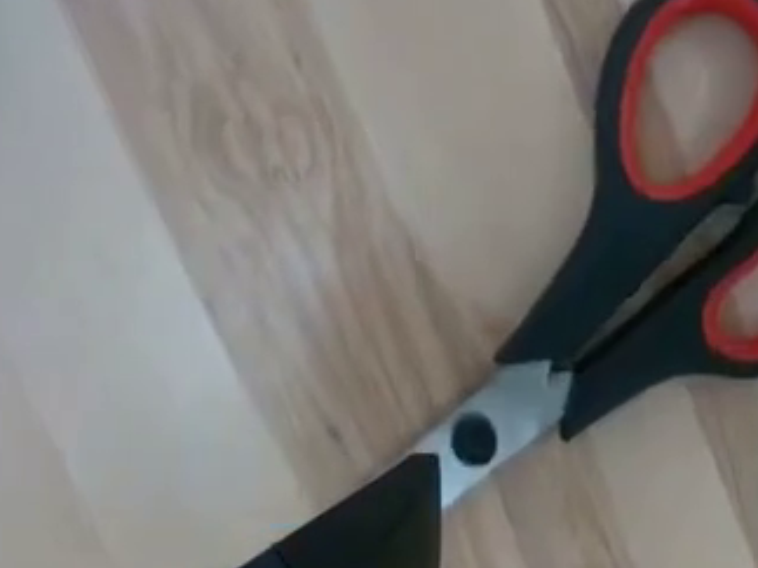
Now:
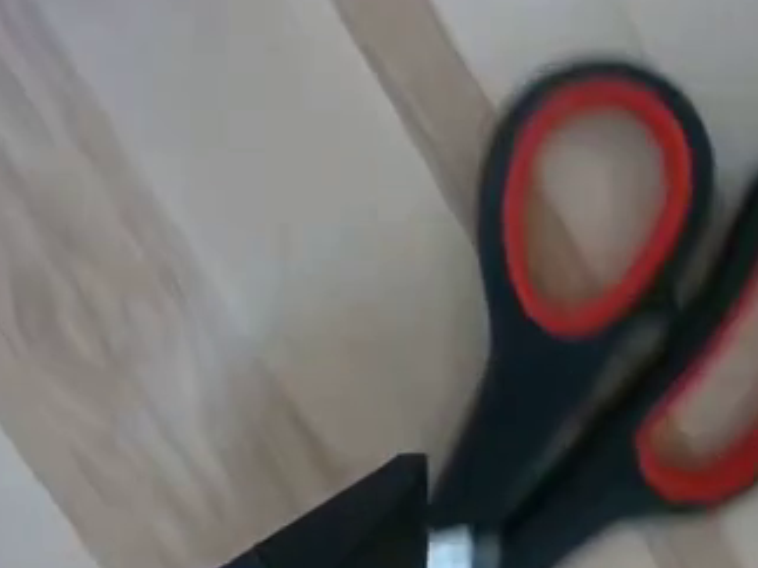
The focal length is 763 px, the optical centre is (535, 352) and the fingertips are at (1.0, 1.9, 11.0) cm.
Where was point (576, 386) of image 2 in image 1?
[655, 254]
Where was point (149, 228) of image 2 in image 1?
[310, 61]
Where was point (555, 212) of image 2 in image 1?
[660, 101]
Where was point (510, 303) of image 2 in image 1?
[612, 177]
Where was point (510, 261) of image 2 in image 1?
[620, 142]
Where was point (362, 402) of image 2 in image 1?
[470, 243]
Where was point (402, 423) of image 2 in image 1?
[501, 267]
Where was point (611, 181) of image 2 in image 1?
[712, 81]
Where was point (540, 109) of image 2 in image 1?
[662, 10]
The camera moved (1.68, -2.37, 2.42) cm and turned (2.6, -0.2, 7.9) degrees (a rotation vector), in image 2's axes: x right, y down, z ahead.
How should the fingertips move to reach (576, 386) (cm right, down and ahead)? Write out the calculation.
Same point in image 1: (655, 254)
Lens distortion: small
Without the rotation = (655, 254) rotated by (-2.6, 0.2, -7.9) degrees = (645, 273)
Shift in y = 273 - 386 = -113 px
Pixels from centre = 273 - 352 = -79 px
Depth = (focal length * move down - pixels from centre * move ahead) / shift = (763 * (-2.37) - (-79) * 2.42) / (-113) = (-1808.31 - (-191.18)) / (-113) = -1617.13 / (-113) = 14.3 cm
Right of the camera = (x - centre x) * depth / focal length = (576 - 535) * 14.3 / 763 = 0.8 cm
Down from the camera = (y - centre y) * depth / focal length = (386 - 352) * 14.3 / 763 = 0.6 cm
Offset = (right, down, depth) - fingertips = (0.8, 0.6, 14.3) - (1.0, 1.9, 11.0) = (-0.2, -1.3, 3.3) cm
Would closing now pinch that exact spot? no
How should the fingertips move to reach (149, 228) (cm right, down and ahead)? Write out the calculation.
Same point in image 1: (310, 61)
Lens distortion: small
Without the rotation = (310, 61) rotated by (-2.6, 0.2, -7.9) degrees = (281, 133)
Shift in x = 281 - 149 = 132 px
Pixels from centre = 281 - 535 = -254 px
Depth = (focal length * move right - pixels from centre * move ahead) / shift = (763 * 1.68 - (-254) * 2.42) / 132 = (1281.84 - (-614.68)) / 132 = 1896.52 / 132 = 14.4 cm
Right of the camera = (x - centre x) * depth / focal length = (149 - 535) * 14.4 / 763 = -7.3 cm
Down from the camera = (y - centre y) * depth / focal length = (228 - 352) * 14.4 / 763 = -2.3 cm
Offset = (right, down, depth) - fingertips = (-7.3, -2.3, 14.4) - (1.0, 1.9, 11.0) = (-8.3, -4.2, 3.4) cm
Would closing now pinch that exact spot? no
